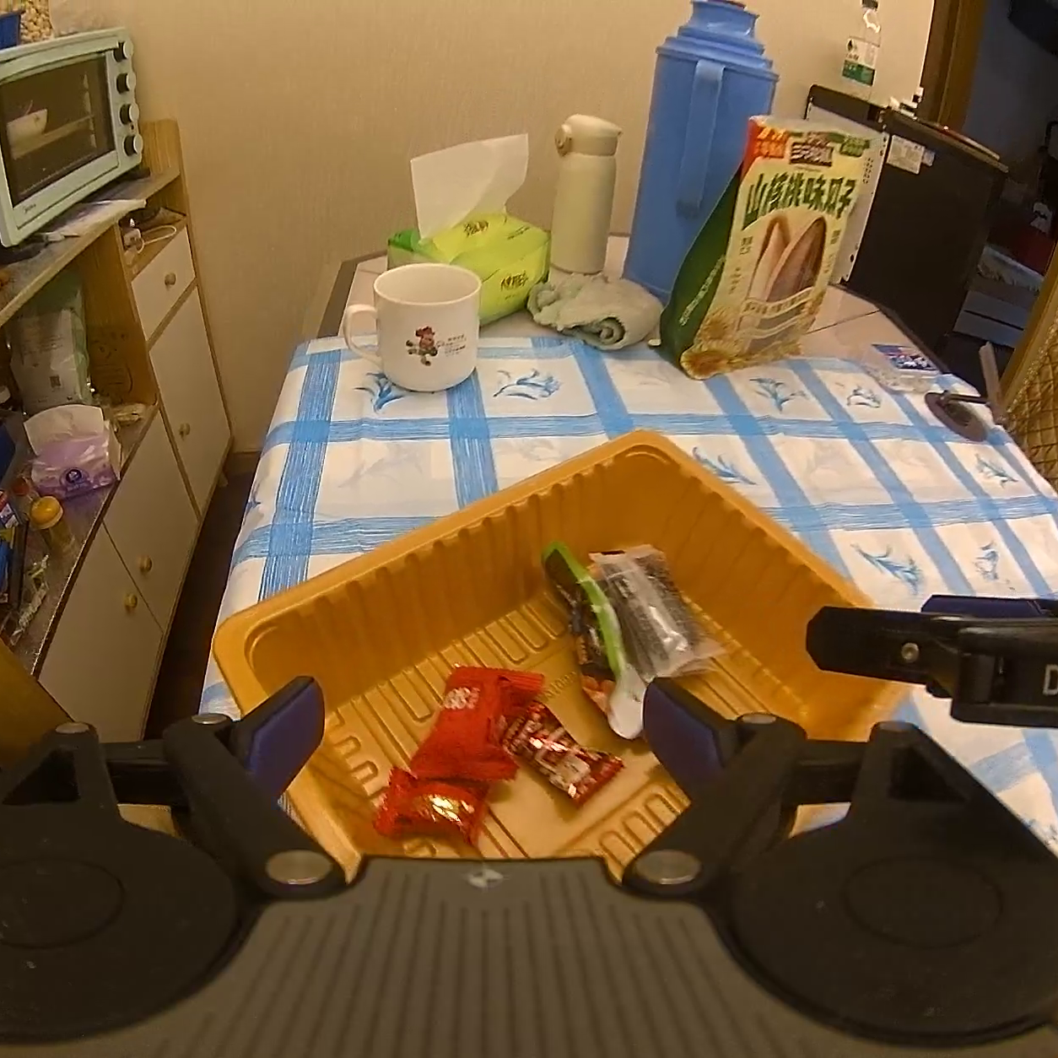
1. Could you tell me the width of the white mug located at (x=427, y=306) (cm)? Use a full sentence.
From the image, the width of the white mug located at (x=427, y=306) is estimated at 10.5 centimetres.
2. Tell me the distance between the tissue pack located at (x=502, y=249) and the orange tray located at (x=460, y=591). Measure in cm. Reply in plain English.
Straight-line distance, the tissue pack located at (x=502, y=249) to the orange tray located at (x=460, y=591): 38.1 centimetres.
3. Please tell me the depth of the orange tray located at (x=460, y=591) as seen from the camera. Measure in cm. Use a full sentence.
The z-distance from the camera to the orange tray located at (x=460, y=591) is 32.0 centimetres.
